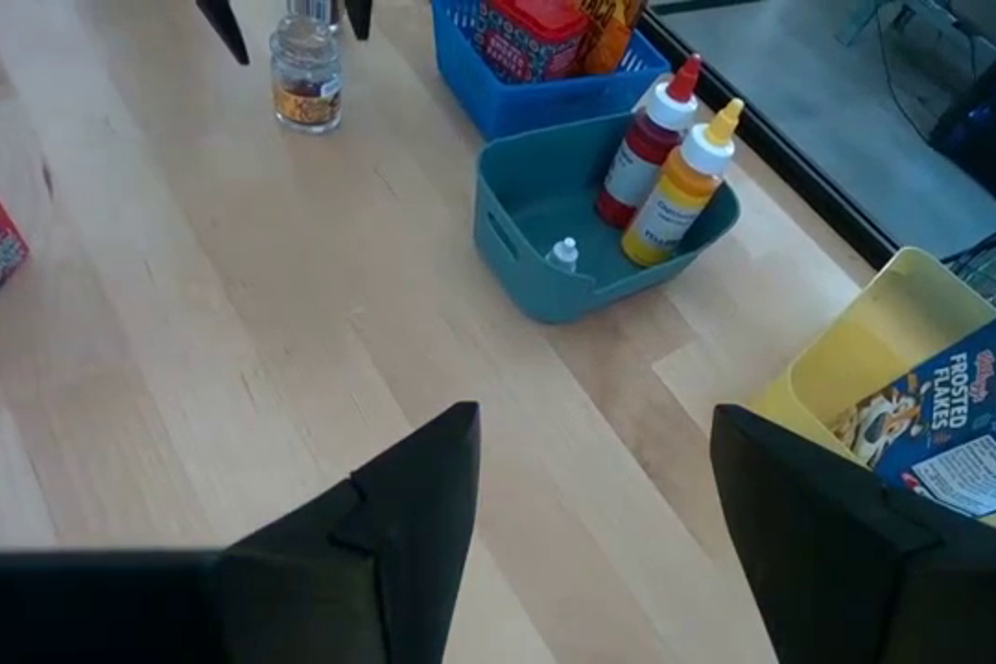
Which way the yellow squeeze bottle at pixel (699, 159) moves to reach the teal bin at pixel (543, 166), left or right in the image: left.
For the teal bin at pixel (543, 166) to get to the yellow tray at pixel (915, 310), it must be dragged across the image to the right.
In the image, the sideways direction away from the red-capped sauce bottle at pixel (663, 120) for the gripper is left.
